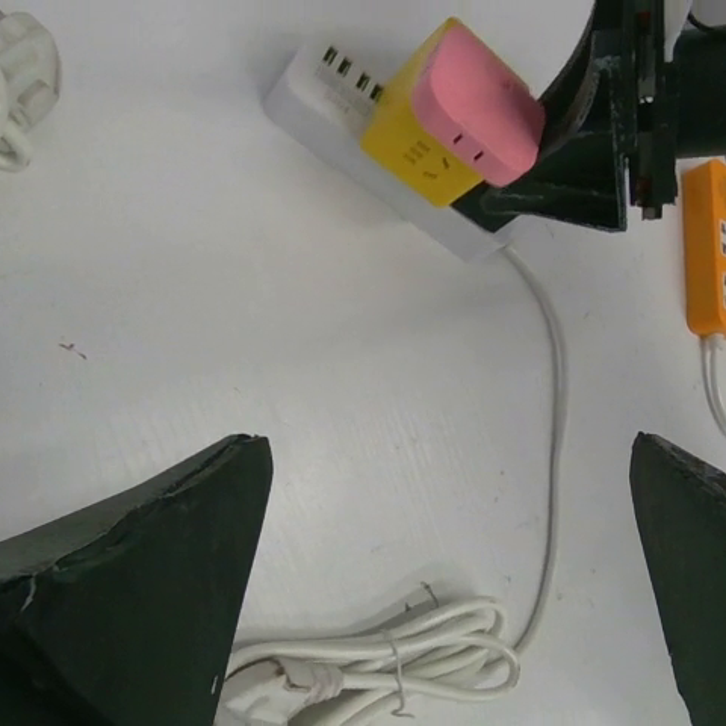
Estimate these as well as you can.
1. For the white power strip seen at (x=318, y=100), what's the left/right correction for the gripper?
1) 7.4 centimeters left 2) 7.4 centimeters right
1)
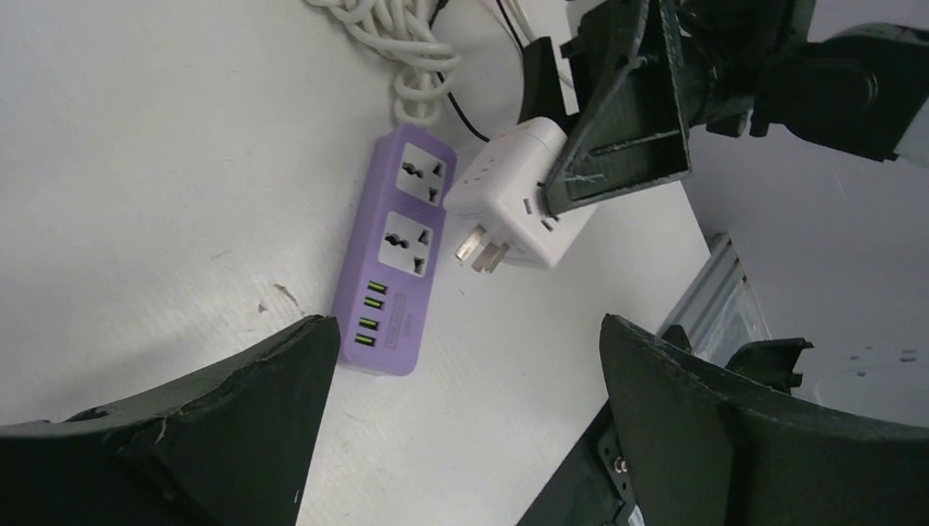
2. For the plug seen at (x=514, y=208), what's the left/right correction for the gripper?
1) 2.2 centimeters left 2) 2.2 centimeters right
2)
